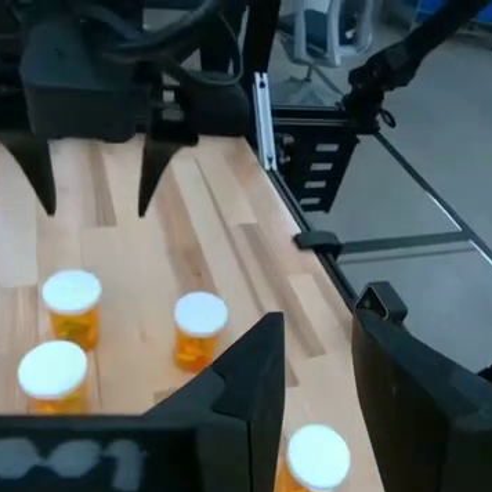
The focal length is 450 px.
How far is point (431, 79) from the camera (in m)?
4.00
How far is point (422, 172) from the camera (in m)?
2.64
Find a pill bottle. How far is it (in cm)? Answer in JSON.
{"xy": [72, 288], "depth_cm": 37.5}
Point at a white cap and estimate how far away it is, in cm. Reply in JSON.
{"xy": [53, 366], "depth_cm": 32.0}
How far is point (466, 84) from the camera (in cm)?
411.8
